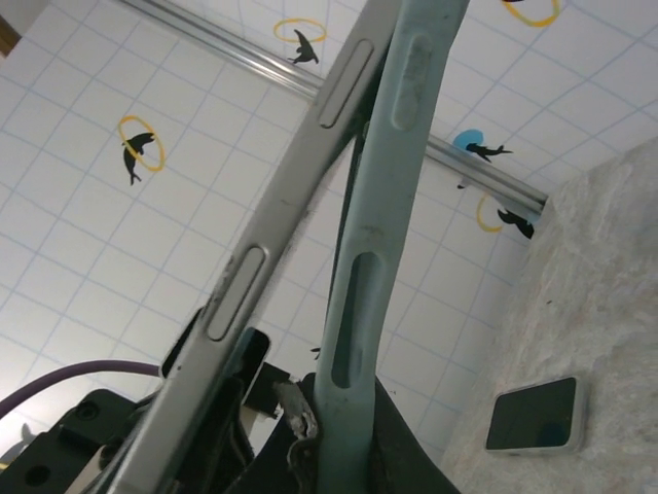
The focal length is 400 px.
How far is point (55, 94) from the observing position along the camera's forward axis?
0.687 metres

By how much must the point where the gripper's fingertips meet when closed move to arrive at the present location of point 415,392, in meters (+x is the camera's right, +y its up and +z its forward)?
(0.136, -0.207, 0.574)

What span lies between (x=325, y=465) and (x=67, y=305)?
2.315 feet

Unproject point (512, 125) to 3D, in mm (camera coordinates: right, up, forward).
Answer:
(269, 184, 600)

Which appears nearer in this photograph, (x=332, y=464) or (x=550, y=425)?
(x=332, y=464)

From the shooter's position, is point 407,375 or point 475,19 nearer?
point 475,19

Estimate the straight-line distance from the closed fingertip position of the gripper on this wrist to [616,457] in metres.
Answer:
0.352

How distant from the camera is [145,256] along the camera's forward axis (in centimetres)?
66.1

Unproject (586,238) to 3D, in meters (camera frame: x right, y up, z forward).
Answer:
(0.327, 0.012, 0.514)

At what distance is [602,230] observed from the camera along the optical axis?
1.598 ft

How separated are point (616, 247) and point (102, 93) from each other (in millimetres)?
811

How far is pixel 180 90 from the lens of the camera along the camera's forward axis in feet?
2.340

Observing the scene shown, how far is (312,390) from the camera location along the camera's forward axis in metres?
0.079

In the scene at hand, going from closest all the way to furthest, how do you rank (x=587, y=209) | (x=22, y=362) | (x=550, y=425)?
(x=550, y=425), (x=587, y=209), (x=22, y=362)

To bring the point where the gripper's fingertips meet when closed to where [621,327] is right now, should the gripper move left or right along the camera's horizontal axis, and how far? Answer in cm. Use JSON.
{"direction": "right", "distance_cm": 27.8}

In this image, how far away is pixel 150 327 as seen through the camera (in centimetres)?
64.2

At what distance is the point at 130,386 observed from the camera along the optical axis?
615mm

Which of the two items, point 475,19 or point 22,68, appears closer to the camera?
point 475,19

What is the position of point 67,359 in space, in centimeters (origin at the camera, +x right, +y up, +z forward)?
(-41.5, -17.5, 62.1)

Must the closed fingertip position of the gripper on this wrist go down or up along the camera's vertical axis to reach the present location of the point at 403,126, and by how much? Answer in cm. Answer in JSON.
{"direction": "up", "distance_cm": 5.7}

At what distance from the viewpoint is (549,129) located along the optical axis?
0.571 meters

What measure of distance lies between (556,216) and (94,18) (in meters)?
0.862

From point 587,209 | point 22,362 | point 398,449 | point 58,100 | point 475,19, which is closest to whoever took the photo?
point 398,449

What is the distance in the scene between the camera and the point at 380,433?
0.065 metres

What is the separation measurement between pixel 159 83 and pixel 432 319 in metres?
0.634

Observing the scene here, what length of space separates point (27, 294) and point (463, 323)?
71.6 cm

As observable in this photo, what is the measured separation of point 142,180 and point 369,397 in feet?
2.317
